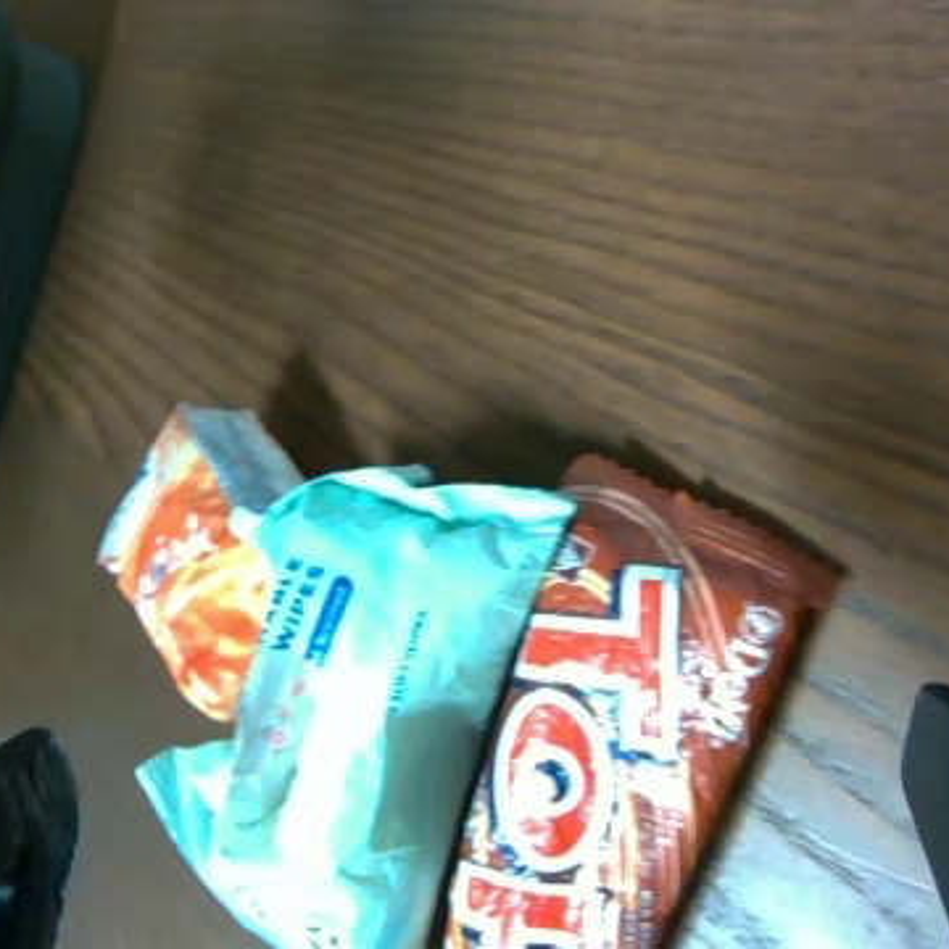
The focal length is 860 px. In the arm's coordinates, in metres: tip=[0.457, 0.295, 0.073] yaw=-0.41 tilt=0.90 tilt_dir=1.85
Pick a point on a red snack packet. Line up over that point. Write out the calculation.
Red snack packet: pixel (678, 602)
Going straight down, the gripper lands at: (704, 745)
Error right in the picture ~ -0.002 m
Error up in the picture ~ 0.024 m
Picture right, in the arm's axes = (cos(yaw), sin(yaw)) = (cos(-0.41), sin(-0.41)) = (0.917, -0.399)
Picture up, in the arm's axes = (-sin(yaw), cos(yaw)) = (0.399, 0.917)
Move = error right * picture right + error up * picture up = -0.002 * (0.917, -0.399) + 0.024 * (0.399, 0.917) = (0.008, 0.023) m
New position = tip + move = (0.457, 0.295) + (0.008, 0.023) = (0.465, 0.318) m
Length of the move = sqrt(0.008**2 + 0.023**2) = 0.024 m
Lined up to begin with (within 0.02 m)? 0.024 >= 0.02, so no
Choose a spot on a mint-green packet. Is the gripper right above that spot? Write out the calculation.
Mint-green packet: pixel (309, 805)
Going straight down, the gripper lands at: (704, 745)
Error right in the picture ~ -0.071 m
Error up in the picture ~ -0.014 m
Picture right, in the arm's axes = (cos(yaw), sin(yaw)) = (cos(-0.41), sin(-0.41)) = (0.917, -0.399)
Picture up, in the arm's axes = (-sin(yaw), cos(yaw)) = (0.399, 0.917)
Move = error right * picture right + error up * picture up = -0.071 * (0.917, -0.399) + (-0.014) * (0.399, 0.917) = (-0.071, 0.015) m
New position = tip + move = (0.457, 0.295) + (-0.071, 0.015) = (0.386, 0.310) m
Length of the move = sqrt((-0.071)**2 + 0.015**2) = 0.073 m
Lined up (within 0.02 m)? 0.073 >= 0.02, so no
